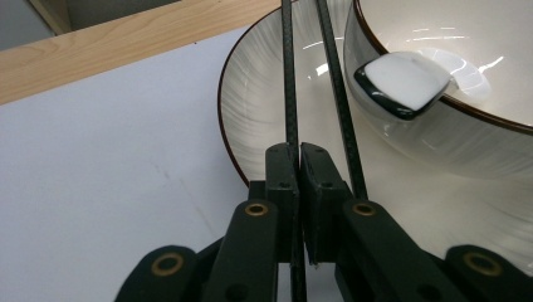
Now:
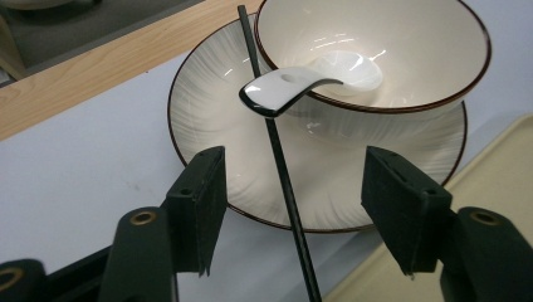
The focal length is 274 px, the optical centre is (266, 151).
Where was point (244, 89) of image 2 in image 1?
[362, 71]
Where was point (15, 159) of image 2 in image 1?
[40, 118]
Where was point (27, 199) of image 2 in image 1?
[44, 165]
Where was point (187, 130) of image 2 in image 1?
[238, 116]
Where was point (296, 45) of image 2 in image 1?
[388, 32]
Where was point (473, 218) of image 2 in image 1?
on the gripper
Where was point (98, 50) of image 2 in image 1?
[145, 15]
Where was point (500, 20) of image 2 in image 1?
out of view
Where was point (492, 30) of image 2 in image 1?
out of view
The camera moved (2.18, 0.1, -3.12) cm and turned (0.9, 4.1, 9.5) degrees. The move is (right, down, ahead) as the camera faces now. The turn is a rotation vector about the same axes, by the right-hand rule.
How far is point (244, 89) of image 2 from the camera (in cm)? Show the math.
Same point in image 1: (362, 71)
Lens distortion: small
With the camera's turn undone = (362, 71) rotated by (-0.9, -4.1, -9.5) degrees = (327, 64)
Shift in x = 327 - 244 = 83 px
Pixels from centre = 327 - 266 = 61 px
Depth = (focal length * move right - pixels from centre * move ahead) / shift = (274 * 2.18 - 61 * (-3.12)) / 83 = (597.32 - (-190.32)) / 83 = 787.64 / 83 = 9.5 cm
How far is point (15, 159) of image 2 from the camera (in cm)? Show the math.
Same point in image 1: (40, 118)
Lens distortion: small
With the camera's turn undone = (40, 118) rotated by (-0.9, -4.1, -9.5) degrees = (3, 162)
Shift in x = 3 - 15 = -12 px
Pixels from centre = 3 - 266 = -263 px
Depth = (focal length * move right - pixels from centre * move ahead) / shift = (274 * 2.18 - (-263) * (-3.12)) / (-12) = (597.32 - 820.56) / (-12) = -223.24 / (-12) = 18.6 cm
